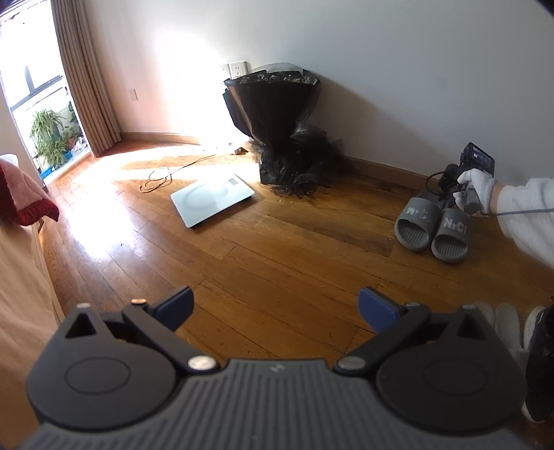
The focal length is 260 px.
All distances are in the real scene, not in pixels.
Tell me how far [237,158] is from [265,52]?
19.51 inches

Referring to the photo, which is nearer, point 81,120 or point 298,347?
point 298,347

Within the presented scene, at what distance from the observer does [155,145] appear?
5.141ft

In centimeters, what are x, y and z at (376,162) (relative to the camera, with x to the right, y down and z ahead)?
(30.0, -22.8, 82.3)

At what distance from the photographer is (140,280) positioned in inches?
26.96

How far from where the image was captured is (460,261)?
1.791 ft

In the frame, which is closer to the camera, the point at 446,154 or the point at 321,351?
the point at 321,351

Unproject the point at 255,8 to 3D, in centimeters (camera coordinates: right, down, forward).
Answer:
(-10.8, -78.6, 67.6)

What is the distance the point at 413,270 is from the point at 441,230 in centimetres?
12.2

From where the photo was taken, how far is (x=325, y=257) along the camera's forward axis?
640 mm

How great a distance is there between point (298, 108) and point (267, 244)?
423mm

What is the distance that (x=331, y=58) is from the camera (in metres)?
0.677

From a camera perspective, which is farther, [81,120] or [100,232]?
[81,120]

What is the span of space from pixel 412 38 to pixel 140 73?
160.5cm

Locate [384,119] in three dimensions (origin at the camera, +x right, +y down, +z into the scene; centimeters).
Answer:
(30.0, -34.1, 71.1)

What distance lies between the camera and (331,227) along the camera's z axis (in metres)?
0.710

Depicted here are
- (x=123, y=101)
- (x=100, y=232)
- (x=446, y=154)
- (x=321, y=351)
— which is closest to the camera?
(x=321, y=351)

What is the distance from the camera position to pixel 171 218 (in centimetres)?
87.8

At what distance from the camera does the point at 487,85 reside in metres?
0.444

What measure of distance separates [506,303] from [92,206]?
168.2 centimetres

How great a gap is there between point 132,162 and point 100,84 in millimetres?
1171

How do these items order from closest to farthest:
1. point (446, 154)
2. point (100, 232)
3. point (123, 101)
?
point (446, 154) → point (100, 232) → point (123, 101)

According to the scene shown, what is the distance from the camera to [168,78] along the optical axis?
1.183 m
